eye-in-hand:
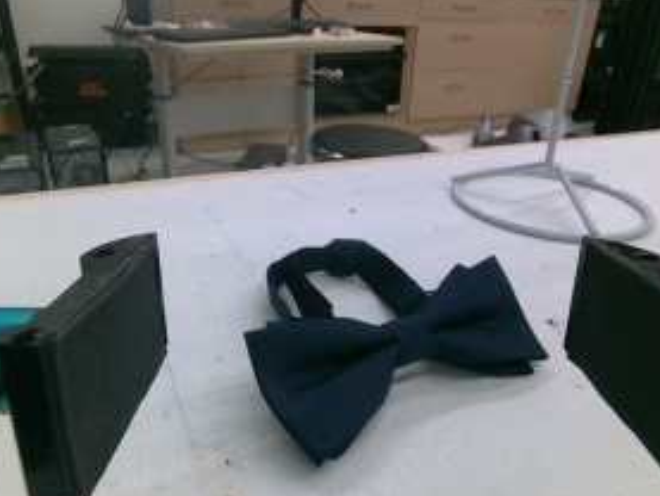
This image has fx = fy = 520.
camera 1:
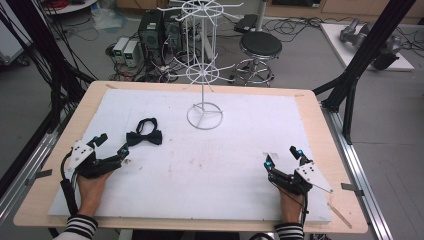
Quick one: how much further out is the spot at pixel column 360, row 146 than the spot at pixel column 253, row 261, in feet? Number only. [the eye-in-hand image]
3
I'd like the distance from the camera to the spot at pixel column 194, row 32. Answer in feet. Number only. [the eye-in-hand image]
5
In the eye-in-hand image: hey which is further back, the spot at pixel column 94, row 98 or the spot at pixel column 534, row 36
spot at pixel column 534, row 36
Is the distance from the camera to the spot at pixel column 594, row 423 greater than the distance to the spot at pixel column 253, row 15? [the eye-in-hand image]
no
